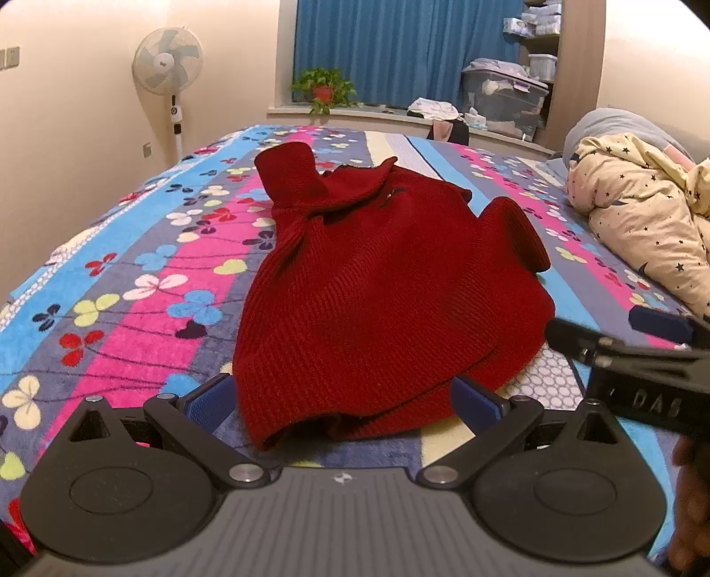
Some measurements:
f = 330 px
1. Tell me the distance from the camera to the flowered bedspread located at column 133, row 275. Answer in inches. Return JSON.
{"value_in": 15.2}
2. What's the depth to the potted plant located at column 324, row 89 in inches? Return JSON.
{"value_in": 73.7}
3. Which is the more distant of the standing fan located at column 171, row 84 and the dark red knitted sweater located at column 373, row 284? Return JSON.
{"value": "standing fan"}
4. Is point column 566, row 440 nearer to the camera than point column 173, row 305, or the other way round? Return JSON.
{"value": "point column 566, row 440"}
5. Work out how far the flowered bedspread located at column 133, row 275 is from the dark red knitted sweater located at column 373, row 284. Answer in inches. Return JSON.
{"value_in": 12.7}
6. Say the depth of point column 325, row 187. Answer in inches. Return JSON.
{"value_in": 21.8}
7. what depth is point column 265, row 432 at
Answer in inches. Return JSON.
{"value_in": 8.2}
